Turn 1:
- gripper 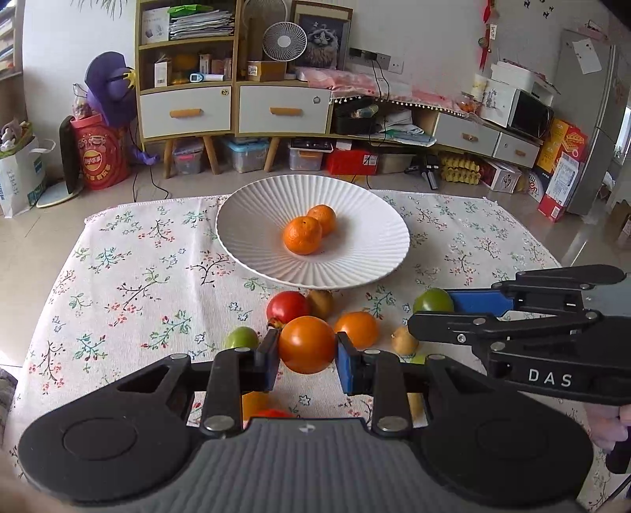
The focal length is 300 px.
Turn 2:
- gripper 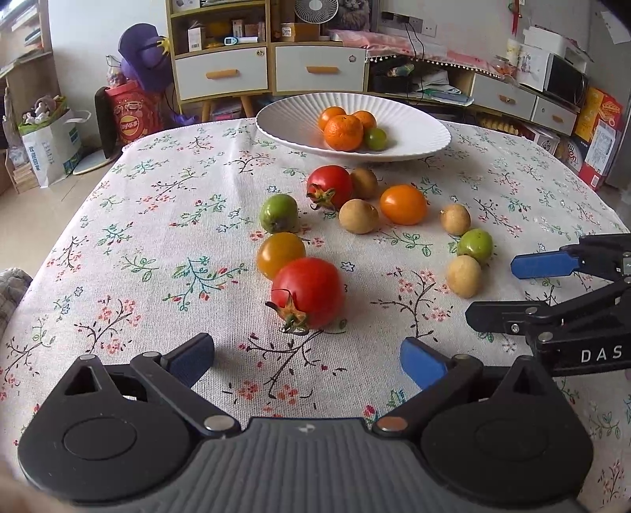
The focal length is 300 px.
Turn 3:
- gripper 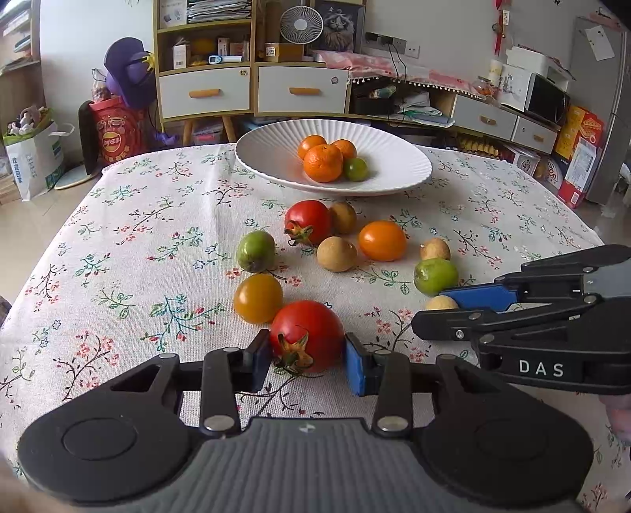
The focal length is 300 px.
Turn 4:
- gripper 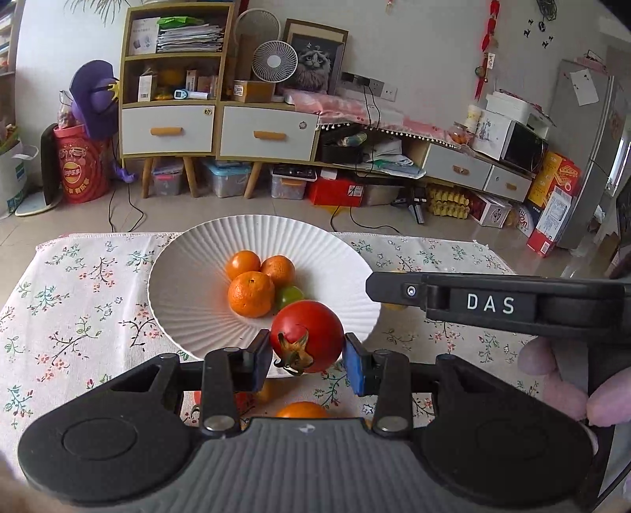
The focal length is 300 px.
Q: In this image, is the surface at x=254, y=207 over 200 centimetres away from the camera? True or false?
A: false
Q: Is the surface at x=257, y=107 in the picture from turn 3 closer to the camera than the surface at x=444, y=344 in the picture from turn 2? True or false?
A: false
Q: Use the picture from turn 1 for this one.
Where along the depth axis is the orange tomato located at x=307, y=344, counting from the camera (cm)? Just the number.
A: 13.2
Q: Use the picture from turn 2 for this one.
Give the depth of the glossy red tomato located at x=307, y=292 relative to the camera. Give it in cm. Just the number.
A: 14.3
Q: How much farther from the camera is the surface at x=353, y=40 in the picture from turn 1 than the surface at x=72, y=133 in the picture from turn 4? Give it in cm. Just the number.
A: 29.4
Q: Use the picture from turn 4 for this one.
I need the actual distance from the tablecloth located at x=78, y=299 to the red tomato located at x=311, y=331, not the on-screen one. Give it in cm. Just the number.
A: 26.3
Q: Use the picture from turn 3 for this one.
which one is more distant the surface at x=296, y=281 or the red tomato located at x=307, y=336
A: surface at x=296, y=281
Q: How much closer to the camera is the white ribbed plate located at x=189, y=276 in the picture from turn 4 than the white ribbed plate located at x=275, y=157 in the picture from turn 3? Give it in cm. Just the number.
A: 4.6
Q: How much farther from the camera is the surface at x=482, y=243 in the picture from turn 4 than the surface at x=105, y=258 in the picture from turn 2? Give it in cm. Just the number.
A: 116.1
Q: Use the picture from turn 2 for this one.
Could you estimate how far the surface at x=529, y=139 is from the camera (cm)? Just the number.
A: 123.1
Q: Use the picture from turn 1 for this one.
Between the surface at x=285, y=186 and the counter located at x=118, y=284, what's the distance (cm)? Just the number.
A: 24.0
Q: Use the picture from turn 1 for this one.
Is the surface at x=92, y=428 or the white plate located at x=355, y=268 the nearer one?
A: surface at x=92, y=428
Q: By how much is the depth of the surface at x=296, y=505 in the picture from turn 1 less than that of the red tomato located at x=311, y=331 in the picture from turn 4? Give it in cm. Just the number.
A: 9.7
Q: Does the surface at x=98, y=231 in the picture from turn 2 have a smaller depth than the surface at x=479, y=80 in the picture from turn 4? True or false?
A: true
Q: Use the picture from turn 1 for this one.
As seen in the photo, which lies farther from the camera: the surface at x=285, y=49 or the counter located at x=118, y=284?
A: surface at x=285, y=49
